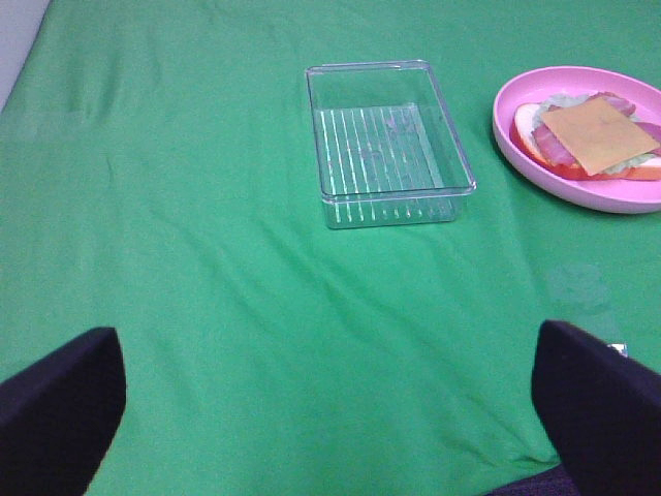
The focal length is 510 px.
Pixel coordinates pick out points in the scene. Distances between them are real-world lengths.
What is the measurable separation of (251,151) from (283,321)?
200 mm

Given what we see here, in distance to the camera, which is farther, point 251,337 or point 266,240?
point 266,240

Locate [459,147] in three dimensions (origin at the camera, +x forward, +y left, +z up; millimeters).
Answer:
(462, -118, 70)

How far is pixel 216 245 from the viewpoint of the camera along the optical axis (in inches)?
17.53

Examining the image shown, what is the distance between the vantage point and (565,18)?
706 millimetres

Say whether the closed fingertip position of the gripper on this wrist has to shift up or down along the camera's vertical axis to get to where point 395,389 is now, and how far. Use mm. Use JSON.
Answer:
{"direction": "down", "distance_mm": 86}

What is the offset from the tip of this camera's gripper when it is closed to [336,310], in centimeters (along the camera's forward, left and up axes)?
(28.6, -0.6, -3.7)

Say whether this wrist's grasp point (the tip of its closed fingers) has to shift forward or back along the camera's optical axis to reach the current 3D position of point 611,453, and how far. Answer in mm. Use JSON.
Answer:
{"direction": "back", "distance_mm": 27}

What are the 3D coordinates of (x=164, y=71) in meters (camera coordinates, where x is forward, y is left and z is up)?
(0.605, 0.193, 0.181)

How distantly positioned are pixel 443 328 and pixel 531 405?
8.0cm

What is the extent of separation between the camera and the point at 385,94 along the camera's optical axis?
566 mm

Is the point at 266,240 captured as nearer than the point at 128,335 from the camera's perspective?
No

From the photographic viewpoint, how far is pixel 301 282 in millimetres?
423

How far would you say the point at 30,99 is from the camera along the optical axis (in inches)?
22.18

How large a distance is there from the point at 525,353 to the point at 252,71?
16.97 inches

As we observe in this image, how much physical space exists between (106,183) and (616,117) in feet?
1.668

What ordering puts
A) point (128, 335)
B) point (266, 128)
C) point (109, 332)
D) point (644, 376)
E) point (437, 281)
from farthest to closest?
point (266, 128) → point (437, 281) → point (128, 335) → point (109, 332) → point (644, 376)

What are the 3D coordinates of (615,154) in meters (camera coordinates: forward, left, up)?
(0.487, -0.271, 0.067)

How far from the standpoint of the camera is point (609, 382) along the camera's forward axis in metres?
0.093

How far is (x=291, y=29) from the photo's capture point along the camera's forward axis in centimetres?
67.2

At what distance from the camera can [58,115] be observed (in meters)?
0.549

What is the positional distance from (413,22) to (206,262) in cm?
45.6

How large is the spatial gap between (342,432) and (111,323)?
194mm

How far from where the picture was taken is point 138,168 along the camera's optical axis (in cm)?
50.2

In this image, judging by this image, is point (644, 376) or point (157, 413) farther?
point (157, 413)

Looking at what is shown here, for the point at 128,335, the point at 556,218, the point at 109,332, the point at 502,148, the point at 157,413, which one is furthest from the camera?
the point at 502,148

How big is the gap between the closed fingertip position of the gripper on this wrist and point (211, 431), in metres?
0.262
